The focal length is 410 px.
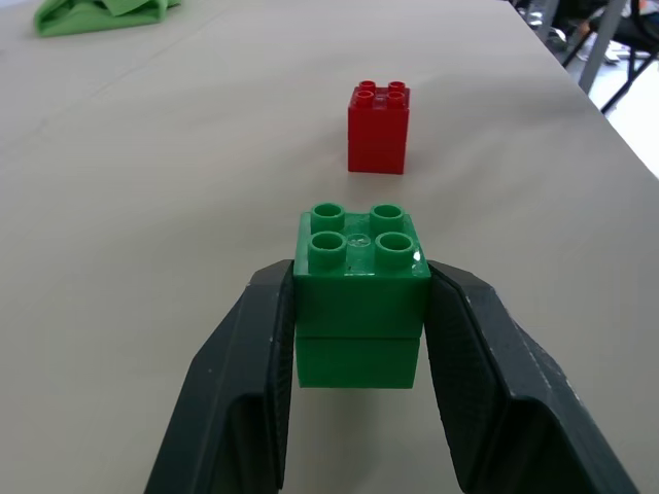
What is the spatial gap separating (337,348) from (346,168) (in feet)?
0.518

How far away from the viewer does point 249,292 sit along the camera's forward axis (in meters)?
0.078

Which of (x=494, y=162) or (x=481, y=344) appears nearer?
(x=481, y=344)

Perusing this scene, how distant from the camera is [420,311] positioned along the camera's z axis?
0.096m

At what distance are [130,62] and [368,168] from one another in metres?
0.311

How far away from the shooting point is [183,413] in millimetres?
60

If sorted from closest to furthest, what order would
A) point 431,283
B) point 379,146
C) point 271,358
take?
1. point 271,358
2. point 431,283
3. point 379,146

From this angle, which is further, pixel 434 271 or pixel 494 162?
pixel 494 162

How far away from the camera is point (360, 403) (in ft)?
0.363

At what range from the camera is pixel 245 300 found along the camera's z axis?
7.6 centimetres

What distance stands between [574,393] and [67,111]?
0.376 metres

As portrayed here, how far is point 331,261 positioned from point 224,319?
0.101 ft

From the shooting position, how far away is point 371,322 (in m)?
0.099

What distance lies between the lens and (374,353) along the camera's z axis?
10.4 centimetres

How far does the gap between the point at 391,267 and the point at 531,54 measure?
0.386m

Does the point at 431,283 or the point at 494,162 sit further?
the point at 494,162

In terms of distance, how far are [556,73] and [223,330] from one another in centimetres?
38.5

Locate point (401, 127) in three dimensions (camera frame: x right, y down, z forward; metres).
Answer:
(0.038, -0.065, 0.216)

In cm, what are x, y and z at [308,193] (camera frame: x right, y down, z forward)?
(-1.2, -3.0, 22.7)

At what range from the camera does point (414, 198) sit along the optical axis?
0.219 m

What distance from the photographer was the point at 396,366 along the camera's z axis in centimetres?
10.6

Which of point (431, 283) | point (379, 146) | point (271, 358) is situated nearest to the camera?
point (271, 358)

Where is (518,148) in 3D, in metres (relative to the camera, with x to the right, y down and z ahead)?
(0.119, -0.063, 0.253)
